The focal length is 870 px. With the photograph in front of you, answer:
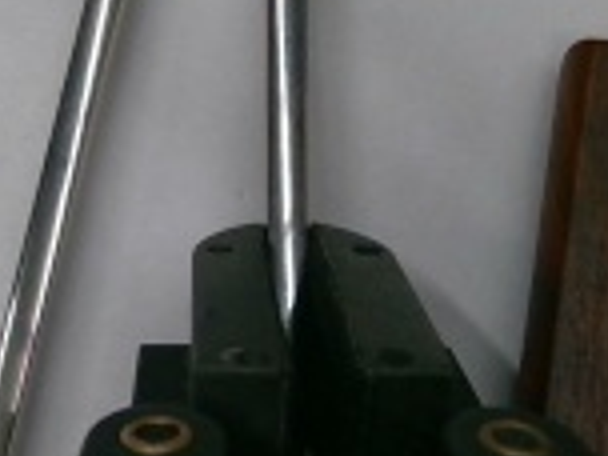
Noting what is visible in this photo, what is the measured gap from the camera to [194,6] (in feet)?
0.391

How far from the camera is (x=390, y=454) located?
0.075m

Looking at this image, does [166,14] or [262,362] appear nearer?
[262,362]

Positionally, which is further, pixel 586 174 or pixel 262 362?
pixel 586 174

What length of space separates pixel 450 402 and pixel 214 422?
0.020m

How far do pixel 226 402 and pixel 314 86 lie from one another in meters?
0.057

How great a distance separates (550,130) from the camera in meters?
0.120

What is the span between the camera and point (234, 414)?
0.243ft

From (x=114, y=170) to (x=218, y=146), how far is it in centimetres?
1.4

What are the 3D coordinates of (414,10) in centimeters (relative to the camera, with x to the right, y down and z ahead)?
(1.4, -3.0, 12.1)

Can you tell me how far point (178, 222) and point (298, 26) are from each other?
0.032m

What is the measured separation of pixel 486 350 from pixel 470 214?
17 mm

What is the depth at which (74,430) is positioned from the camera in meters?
0.101

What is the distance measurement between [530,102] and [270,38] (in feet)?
0.117

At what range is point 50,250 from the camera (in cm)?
10.7

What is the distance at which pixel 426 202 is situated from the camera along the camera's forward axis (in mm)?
114

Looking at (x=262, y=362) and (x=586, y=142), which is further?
(x=586, y=142)

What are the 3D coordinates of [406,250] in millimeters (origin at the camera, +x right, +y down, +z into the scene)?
(12, 3, 112)

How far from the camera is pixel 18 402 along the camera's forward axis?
0.333 ft

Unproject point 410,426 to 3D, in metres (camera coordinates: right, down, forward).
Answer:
(0.009, 0.017, 0.075)

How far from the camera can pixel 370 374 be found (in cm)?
7.3
